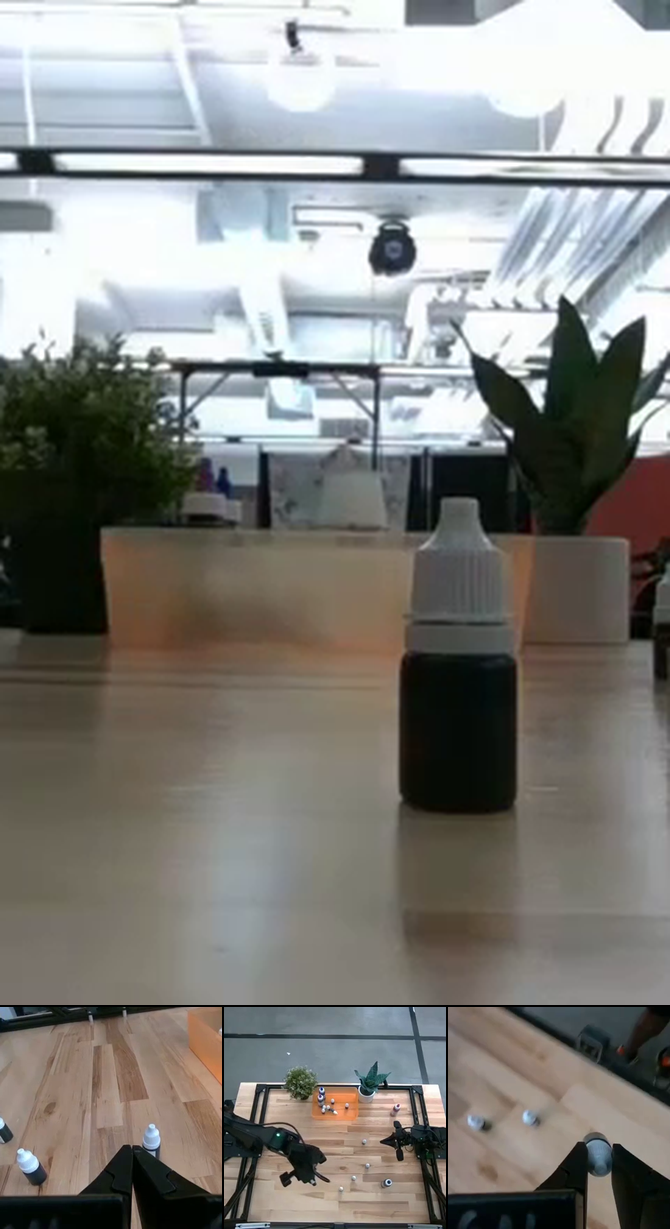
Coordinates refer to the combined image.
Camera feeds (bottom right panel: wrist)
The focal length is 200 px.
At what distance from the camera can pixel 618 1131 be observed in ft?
1.029

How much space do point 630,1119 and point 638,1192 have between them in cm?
27.1

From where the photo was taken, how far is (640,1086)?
0.328m

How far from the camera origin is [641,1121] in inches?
12.32

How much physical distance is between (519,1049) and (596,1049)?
0.150 metres

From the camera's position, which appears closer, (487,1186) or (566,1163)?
(566,1163)

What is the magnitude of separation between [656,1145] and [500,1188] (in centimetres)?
24.9

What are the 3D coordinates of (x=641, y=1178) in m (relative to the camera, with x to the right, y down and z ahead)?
(0.028, 0.021, 0.065)

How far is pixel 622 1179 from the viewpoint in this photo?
0.080m

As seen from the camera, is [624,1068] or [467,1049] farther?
[467,1049]

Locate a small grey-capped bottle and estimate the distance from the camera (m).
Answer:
[597,1153], 0.098 m

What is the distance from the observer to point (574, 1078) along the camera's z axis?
1.151ft

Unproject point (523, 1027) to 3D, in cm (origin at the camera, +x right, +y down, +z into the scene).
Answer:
(-6.6, -17.3, 39.6)

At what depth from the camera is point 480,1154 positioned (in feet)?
1.098

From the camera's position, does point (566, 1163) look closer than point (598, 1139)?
Yes

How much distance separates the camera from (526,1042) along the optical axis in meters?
0.385

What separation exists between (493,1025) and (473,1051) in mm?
64

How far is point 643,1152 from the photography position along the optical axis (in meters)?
0.298
